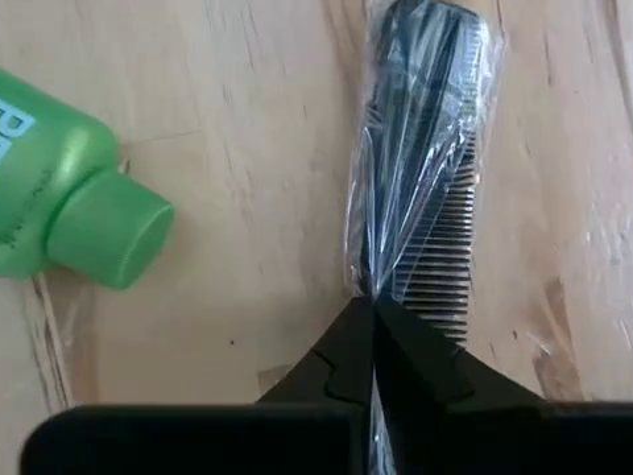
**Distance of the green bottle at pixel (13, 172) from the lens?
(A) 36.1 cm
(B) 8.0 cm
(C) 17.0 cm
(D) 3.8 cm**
B

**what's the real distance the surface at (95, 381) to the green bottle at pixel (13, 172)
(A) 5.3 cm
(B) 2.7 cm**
A

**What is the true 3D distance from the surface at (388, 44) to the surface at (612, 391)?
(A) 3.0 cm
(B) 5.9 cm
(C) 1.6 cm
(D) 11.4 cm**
D

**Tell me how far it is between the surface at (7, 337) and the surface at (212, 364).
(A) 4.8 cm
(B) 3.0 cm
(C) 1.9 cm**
A

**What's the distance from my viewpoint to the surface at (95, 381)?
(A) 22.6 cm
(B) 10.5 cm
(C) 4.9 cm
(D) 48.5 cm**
B

